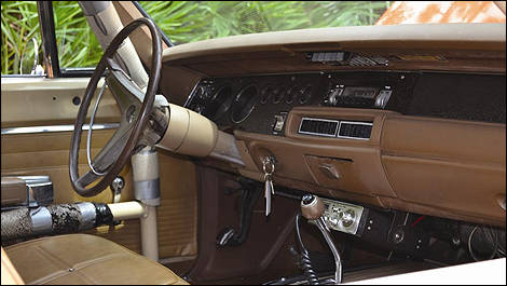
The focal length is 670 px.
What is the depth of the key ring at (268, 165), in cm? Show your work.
Endpoints: (268, 156), (268, 174)
Real size ≈ 5.6 cm
Size in the image = 174 - 156 = 18 px
Depth = focal length * real size / size in the image = 670 * 5.6 / 18 = 208.4 cm
